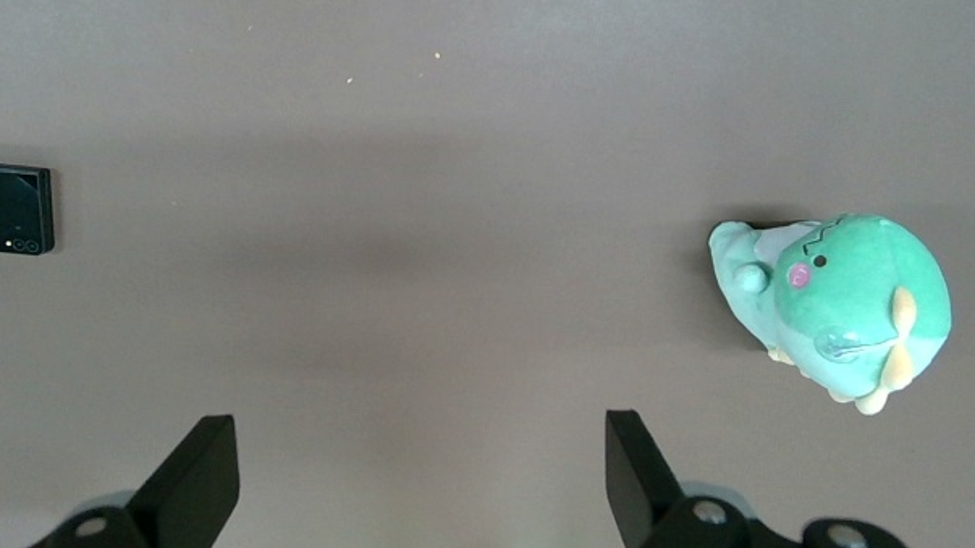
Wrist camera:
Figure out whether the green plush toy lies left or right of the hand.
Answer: right
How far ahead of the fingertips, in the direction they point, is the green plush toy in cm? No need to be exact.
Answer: 23
